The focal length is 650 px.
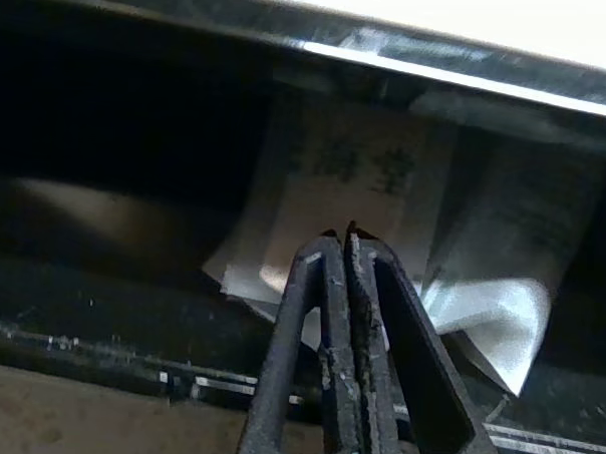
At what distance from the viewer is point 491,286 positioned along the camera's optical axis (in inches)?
5.51

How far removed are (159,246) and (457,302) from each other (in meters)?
0.070

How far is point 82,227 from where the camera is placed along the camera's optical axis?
15.4cm

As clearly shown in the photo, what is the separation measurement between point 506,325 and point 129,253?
0.285 ft

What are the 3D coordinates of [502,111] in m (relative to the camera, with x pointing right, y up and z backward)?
(0.030, 0.017, -0.099)

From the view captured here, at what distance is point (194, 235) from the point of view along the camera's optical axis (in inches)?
6.10

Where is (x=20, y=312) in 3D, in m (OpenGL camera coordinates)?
(-0.066, -0.020, -0.149)

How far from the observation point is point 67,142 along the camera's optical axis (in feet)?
0.516

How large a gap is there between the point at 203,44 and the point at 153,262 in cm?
7.0

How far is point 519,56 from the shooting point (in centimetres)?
9.5

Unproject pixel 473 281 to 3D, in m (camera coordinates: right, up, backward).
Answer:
(0.037, -0.012, -0.141)

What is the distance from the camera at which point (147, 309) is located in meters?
0.150

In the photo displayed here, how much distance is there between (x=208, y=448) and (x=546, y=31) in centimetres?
10.8

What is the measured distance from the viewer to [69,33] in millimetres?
99

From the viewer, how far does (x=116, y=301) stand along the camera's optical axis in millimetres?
150

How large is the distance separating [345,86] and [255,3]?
0.058 feet

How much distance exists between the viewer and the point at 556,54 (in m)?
0.095

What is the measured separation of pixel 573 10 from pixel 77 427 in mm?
126
